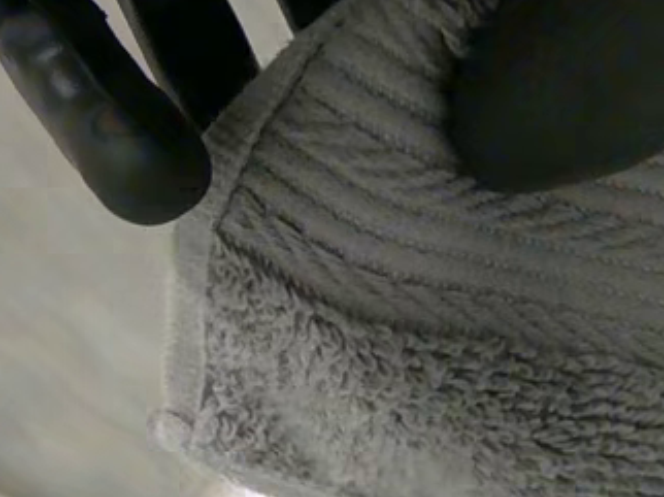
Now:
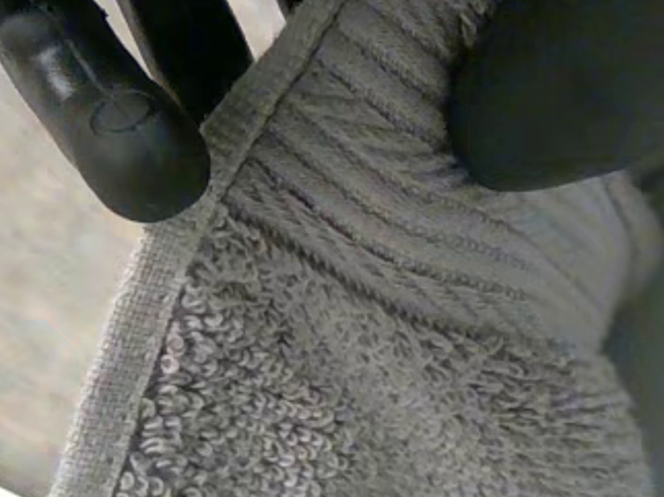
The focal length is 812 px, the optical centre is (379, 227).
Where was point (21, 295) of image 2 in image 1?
[74, 297]
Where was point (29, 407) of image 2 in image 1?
[75, 424]
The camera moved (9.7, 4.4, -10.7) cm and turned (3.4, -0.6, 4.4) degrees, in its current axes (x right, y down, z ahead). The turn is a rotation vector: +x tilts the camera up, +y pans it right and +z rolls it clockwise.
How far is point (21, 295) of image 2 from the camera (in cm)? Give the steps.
Match in image 1: (74, 297)
Lens distortion: small
With the camera's turn undone = (74, 297) rotated by (-3.4, 0.6, -4.4) degrees = (89, 368)
Shift in y = 368 - 295 = 73 px
Pixels from centre = 368 - 227 = 141 px
Depth = (focal length × move down - pixels from centre × move ahead) / shift = (812 × 4.4 - 141 × (-10.7)) / 73 = (3572.8 - (-1508.7)) / 73 = 5081.5 / 73 = 69.6 cm
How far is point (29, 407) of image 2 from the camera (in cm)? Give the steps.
Match in image 1: (75, 424)
Lens distortion: small
With the camera's turn undone = (75, 424) rotated by (-3.4, 0.6, -4.4) degrees = (98, 498)
Shift in y = 498 - 407 = 91 px
Pixels from centre = 498 - 227 = 271 px
Depth = (focal length × move down - pixels from centre × move ahead) / shift = (812 × 4.4 - 271 × (-10.7)) / 91 = (3572.8 - (-2899.7)) / 91 = 6472.5 / 91 = 71.1 cm
